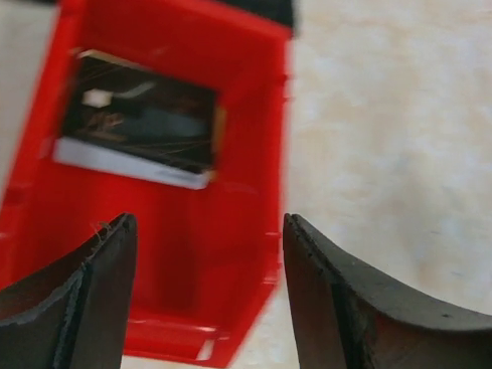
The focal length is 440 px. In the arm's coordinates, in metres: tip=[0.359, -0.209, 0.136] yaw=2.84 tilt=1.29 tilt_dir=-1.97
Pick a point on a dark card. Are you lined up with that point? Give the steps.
Dark card: at (138, 124)
Going straight down, the gripper lands at: (140, 277)
Error right in the image: about -0.013 m
Error up in the image: about 0.081 m
Image right, in the arm's axes = (cos(yaw), sin(yaw)) = (cos(2.84), sin(2.84)) = (-0.955, 0.297)
Image up, in the arm's axes = (-sin(yaw), cos(yaw)) = (-0.297, -0.955)
Move = error right * image right + error up * image up = -0.013 * (-0.955, 0.297) + 0.081 * (-0.297, -0.955) = (-0.012, -0.081) m
Target = tip + move = (0.359, -0.209) + (-0.012, -0.081) = (0.347, -0.290) m
Distance to move = sqrt((-0.012)^2 + (-0.081)^2) = 0.082 m
Lined up (within 0.02 m)? 0.082 >= 0.02, so no
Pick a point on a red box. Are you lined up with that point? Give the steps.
Red box: at (168, 259)
Going straight down, the gripper lands at: (140, 277)
Error right in the image: about 0.015 m
Error up in the image: about 0.010 m
Image right, in the arm's axes = (cos(yaw), sin(yaw)) = (cos(2.84), sin(2.84)) = (-0.955, 0.297)
Image up, in the arm's axes = (-sin(yaw), cos(yaw)) = (-0.297, -0.955)
Move = error right * image right + error up * image up = 0.015 * (-0.955, 0.297) + 0.010 * (-0.297, -0.955) = (-0.017, -0.005) m
Target = tip + move = (0.359, -0.209) + (-0.017, -0.005) = (0.342, -0.214) m
Distance to move = sqrt((-0.017)^2 + (-0.005)^2) = 0.018 m
Lined up (within 0.02 m)? 0.018 < 0.02, so yes
